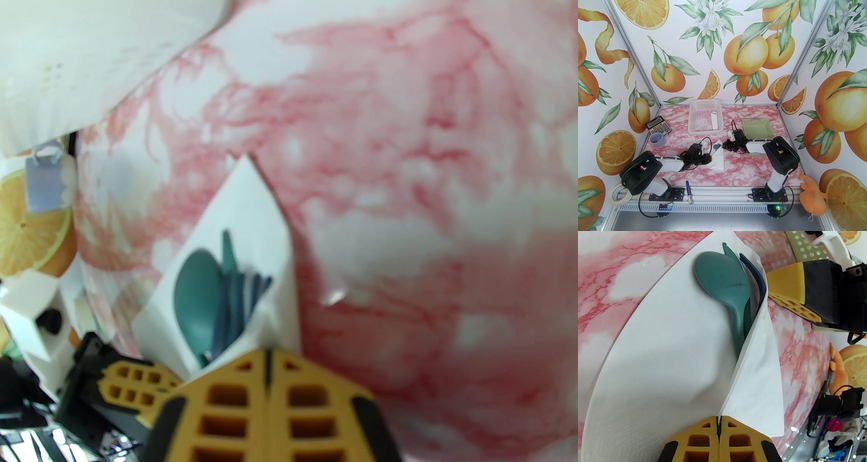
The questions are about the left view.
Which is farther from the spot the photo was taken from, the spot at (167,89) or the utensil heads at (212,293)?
Looks like the spot at (167,89).
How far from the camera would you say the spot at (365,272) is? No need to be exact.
Around 7cm.
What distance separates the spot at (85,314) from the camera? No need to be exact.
About 55cm.
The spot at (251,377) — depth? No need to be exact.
Estimated at 7cm.
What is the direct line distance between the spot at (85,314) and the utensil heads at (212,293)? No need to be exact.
Best guess: 62cm.
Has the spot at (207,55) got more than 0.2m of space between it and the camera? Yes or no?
no
